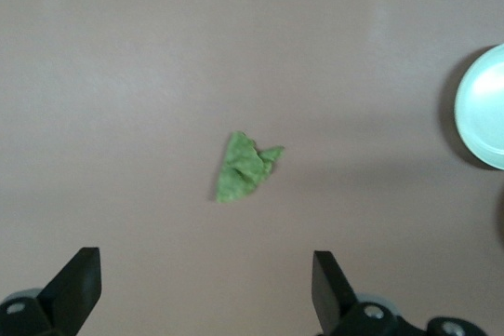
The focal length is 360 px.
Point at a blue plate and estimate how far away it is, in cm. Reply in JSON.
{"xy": [490, 96], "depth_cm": 55.9}
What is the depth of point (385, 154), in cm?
57.7
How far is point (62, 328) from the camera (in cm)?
11.9
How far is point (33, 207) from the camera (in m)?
0.604
